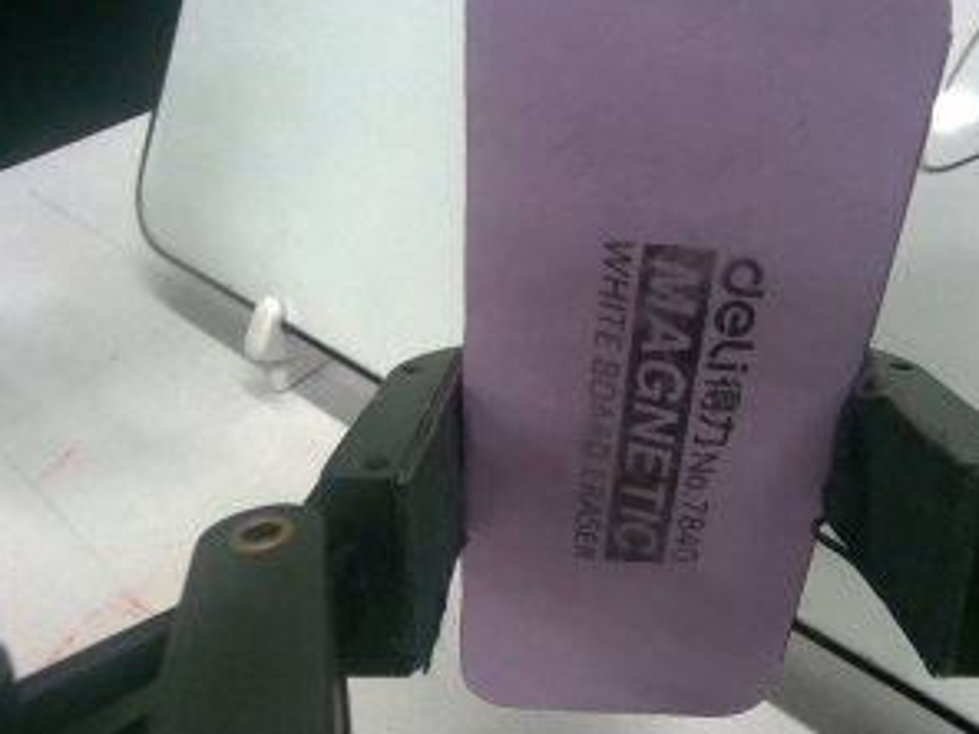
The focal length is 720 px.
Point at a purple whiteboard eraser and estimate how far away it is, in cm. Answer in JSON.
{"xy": [699, 94], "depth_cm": 7.4}
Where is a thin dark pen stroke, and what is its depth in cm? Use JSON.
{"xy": [957, 163], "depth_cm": 14.4}
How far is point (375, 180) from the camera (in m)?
0.233
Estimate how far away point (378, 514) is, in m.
0.070
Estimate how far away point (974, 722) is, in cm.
13.8
